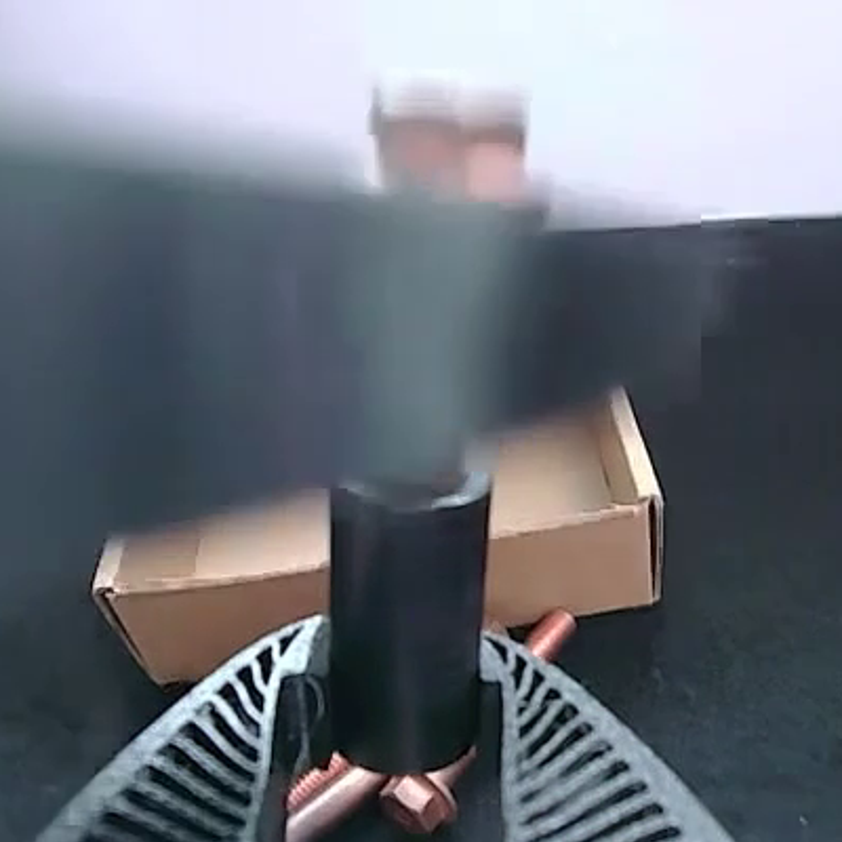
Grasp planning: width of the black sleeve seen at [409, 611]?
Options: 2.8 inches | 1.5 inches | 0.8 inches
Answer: 0.8 inches
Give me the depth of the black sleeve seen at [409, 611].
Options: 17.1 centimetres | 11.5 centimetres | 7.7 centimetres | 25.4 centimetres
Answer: 11.5 centimetres
